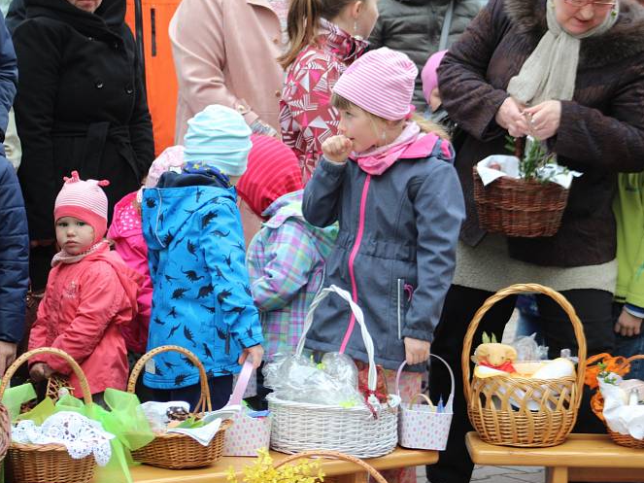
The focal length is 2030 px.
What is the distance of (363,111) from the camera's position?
742 centimetres

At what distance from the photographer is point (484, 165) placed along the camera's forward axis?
309 inches

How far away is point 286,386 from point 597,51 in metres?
1.91

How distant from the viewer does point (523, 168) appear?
25.4ft

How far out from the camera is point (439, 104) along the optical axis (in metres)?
9.44

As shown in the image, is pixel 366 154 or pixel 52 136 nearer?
pixel 366 154

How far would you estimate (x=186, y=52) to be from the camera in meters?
9.42

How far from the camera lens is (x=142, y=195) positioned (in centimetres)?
774

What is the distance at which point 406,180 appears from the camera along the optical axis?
7390mm

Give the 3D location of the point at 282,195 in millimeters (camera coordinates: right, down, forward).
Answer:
(-161, -185, 8230)

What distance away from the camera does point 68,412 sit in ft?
20.7

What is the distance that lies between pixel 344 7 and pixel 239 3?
2.99 feet

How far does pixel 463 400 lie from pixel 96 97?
2.13 meters

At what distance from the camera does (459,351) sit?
8.50 m

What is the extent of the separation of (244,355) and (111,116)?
7.75ft

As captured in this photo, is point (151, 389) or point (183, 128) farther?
point (183, 128)

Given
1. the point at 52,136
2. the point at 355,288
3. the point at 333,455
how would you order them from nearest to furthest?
the point at 333,455 < the point at 355,288 < the point at 52,136

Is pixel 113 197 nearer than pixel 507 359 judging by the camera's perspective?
No

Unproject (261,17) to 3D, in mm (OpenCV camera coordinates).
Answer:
(-282, -1051, 9511)

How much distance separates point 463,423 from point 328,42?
1.73 m

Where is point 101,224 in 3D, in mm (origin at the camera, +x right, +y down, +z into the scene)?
(-864, -65, 7957)

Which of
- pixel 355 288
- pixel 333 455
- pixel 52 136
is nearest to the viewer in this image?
pixel 333 455

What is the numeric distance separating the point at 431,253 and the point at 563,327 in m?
1.18
